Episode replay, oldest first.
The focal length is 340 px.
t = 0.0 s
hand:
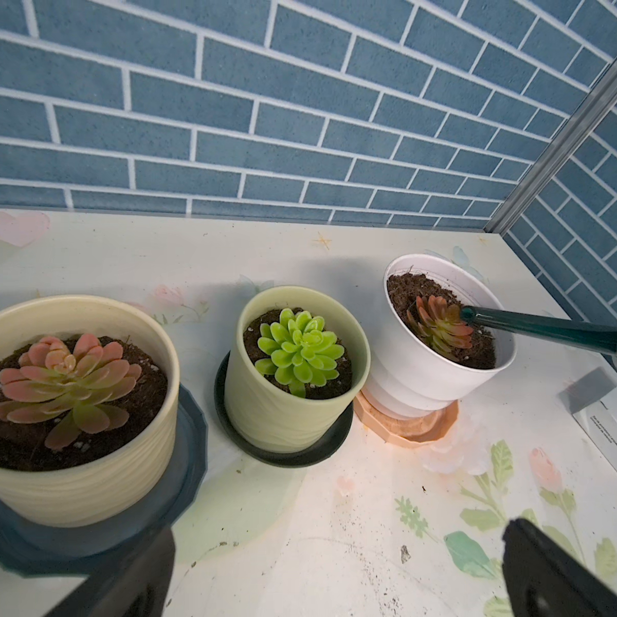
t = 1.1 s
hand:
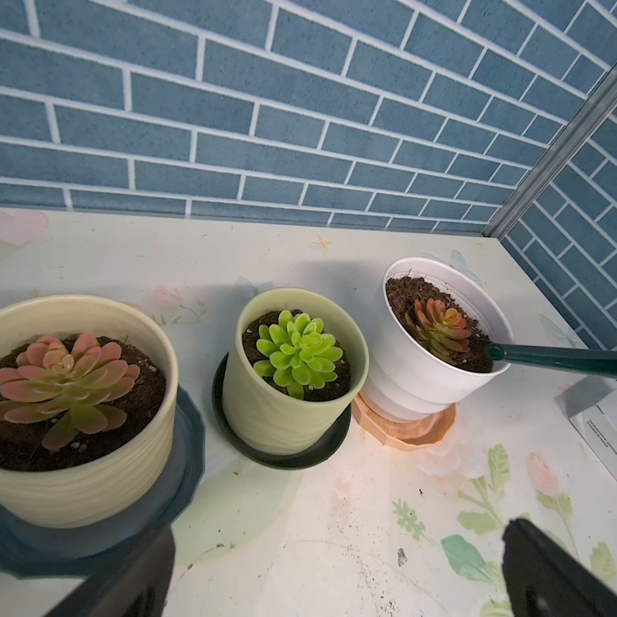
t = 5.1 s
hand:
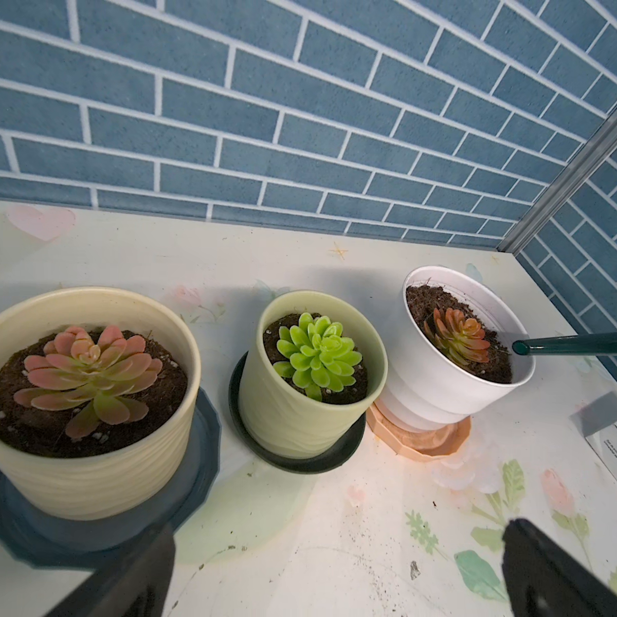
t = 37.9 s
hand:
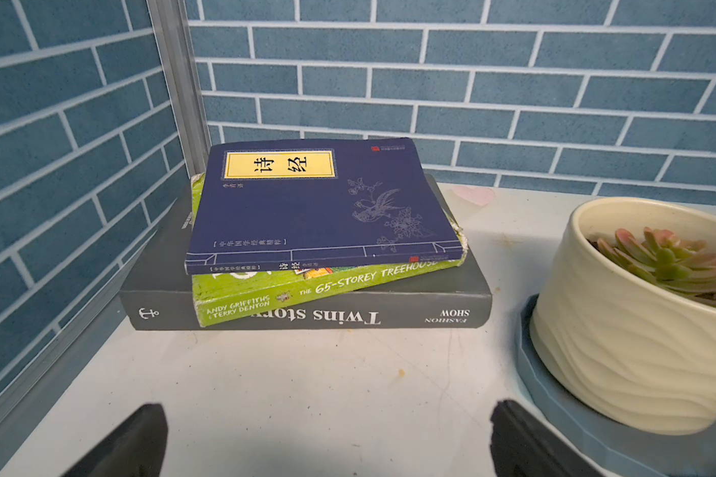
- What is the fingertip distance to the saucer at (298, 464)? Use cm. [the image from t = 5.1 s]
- about 19.6cm
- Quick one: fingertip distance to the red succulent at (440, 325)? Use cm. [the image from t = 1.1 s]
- about 22.7cm
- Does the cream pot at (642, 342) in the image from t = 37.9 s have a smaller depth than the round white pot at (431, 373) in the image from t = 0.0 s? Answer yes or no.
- yes
